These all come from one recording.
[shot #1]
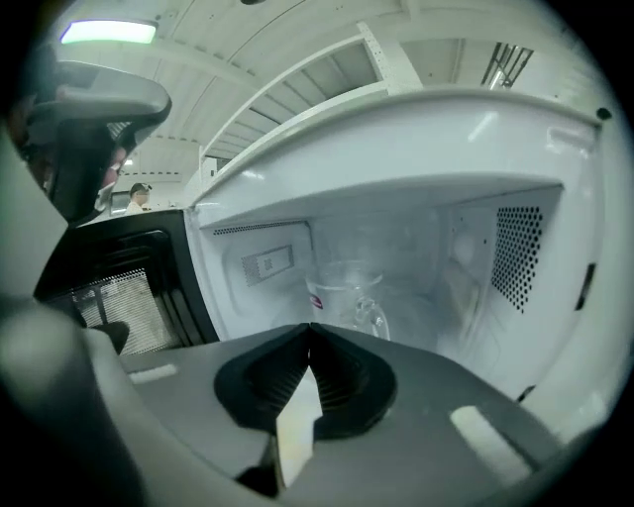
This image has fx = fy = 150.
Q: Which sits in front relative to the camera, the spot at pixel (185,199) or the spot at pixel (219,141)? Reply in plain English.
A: I'd say the spot at pixel (219,141).
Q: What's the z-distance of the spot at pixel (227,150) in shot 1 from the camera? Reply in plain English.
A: About 1.37 meters.
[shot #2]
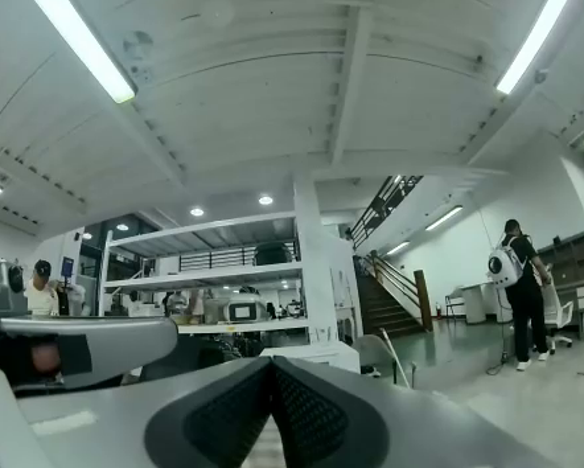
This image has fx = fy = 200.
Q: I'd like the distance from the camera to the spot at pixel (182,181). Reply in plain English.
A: The depth is 2.29 meters.
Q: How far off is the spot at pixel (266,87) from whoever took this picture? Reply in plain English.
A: The depth is 1.55 meters.
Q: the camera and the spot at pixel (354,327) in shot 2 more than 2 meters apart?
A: yes
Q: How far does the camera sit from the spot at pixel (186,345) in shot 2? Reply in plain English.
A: It's 1.04 meters away.
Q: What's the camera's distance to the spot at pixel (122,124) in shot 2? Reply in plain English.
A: That's 1.32 meters.
